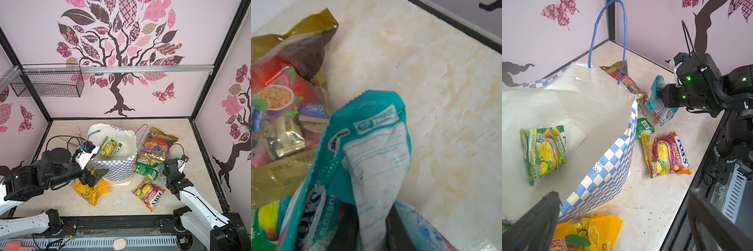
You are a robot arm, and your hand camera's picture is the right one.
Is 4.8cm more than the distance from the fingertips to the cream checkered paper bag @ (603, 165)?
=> No.
